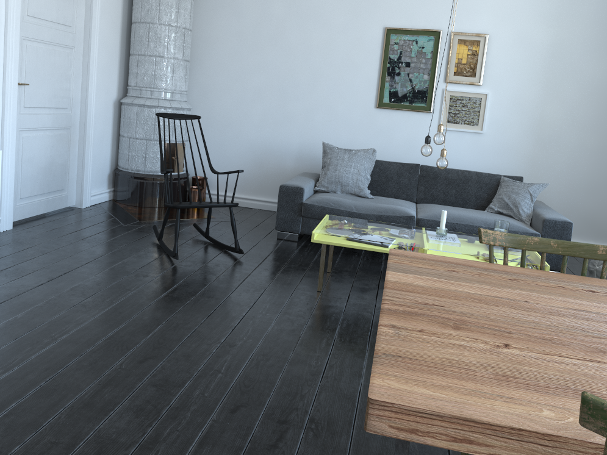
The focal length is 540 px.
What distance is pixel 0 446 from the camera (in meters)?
1.83

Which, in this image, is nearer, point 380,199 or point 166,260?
point 166,260

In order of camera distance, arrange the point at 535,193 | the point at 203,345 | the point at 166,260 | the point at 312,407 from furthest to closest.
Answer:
the point at 535,193
the point at 166,260
the point at 203,345
the point at 312,407

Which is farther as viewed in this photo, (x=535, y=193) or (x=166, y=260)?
(x=535, y=193)

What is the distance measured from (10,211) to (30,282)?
4.12 feet

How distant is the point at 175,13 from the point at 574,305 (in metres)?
4.71

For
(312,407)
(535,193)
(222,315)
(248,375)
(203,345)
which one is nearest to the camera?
(312,407)

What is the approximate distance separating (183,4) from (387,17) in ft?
6.71

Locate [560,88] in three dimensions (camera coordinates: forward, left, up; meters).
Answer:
(5.05, -2.47, 1.33)

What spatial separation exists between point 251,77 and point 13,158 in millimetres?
2507

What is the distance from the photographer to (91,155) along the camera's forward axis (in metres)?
5.08

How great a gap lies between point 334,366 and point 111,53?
4034 millimetres

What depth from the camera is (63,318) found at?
2.78 metres

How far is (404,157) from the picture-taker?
547cm

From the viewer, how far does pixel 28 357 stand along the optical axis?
7.80 ft

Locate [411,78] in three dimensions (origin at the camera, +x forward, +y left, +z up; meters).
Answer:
(5.29, -1.09, 1.50)

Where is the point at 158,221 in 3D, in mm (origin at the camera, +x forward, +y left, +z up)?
(4916, 1318, 61)

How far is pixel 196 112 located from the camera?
5.80 m

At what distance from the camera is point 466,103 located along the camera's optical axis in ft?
17.2

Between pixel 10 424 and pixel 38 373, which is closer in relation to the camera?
pixel 10 424

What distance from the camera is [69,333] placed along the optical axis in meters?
2.63

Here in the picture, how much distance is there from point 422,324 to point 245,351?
150 cm

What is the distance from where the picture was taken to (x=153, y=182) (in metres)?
5.35
